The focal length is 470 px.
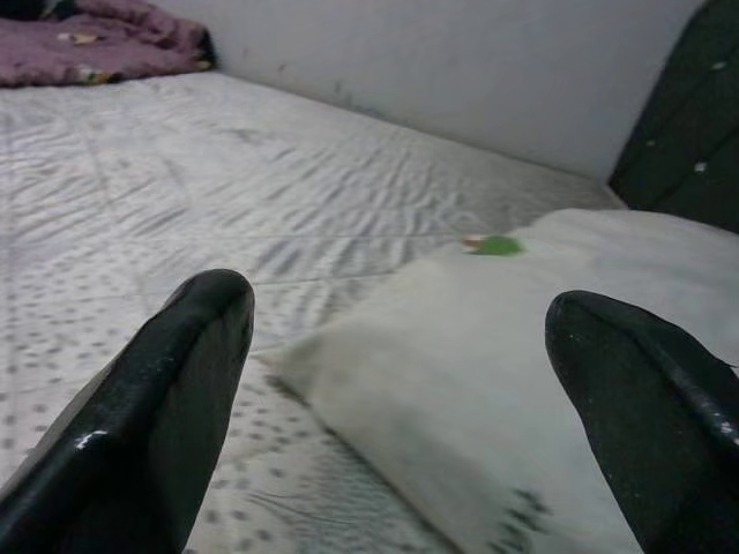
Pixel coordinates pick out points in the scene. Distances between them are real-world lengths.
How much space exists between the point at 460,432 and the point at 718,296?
21.6 cm

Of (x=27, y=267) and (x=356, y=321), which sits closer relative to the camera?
(x=356, y=321)

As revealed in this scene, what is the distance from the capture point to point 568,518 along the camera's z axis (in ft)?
0.734

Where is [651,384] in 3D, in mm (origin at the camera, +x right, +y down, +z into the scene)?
(42, 17, 70)

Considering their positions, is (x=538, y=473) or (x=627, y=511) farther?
(x=538, y=473)

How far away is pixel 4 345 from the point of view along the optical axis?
0.350 meters

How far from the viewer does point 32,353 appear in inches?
13.75

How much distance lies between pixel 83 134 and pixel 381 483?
0.751 metres

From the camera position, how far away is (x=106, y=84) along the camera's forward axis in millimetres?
1056

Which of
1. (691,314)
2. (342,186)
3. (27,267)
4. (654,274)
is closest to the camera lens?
(691,314)

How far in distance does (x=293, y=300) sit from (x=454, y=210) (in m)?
0.468

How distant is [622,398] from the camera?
77mm

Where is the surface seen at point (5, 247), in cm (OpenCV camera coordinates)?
(-35.9, -2.5, 45.4)

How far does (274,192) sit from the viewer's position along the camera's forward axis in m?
0.737

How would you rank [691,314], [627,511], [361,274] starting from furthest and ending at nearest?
[361,274] > [691,314] > [627,511]

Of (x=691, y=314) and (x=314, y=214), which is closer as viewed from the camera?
(x=691, y=314)

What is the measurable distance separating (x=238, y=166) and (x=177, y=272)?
0.358 meters

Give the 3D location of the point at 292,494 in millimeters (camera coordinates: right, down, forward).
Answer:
(-52, 143, 302)

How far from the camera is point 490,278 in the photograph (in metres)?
0.341

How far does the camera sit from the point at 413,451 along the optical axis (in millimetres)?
279

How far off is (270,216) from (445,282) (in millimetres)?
384

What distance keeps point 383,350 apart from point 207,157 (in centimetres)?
62.4

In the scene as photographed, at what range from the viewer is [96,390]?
60mm
